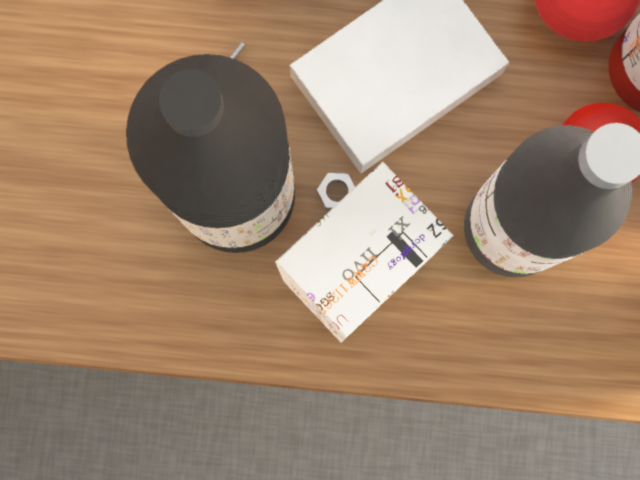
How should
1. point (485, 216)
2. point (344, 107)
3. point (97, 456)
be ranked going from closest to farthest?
point (485, 216) → point (344, 107) → point (97, 456)

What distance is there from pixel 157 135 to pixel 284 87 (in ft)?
0.958

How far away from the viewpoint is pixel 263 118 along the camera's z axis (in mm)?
620

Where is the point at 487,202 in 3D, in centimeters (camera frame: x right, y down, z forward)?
(10.7, -2.4, 74.5)

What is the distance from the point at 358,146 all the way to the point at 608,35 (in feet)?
0.655

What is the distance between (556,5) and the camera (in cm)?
83.0

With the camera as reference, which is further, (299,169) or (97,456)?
(97,456)

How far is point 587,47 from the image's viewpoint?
884 millimetres

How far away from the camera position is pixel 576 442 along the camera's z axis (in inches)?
62.97

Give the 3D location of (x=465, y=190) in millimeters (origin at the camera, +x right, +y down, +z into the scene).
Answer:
(109, -37, 872)

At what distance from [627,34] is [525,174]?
0.227 metres

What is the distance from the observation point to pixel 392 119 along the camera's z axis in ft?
2.761

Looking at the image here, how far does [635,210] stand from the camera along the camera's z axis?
0.871m

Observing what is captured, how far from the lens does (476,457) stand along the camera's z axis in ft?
5.240

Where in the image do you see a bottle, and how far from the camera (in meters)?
[214,150], 0.595 meters

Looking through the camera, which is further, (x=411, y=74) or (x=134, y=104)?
(x=411, y=74)

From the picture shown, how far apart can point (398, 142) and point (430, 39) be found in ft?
0.257

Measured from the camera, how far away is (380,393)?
0.856 metres
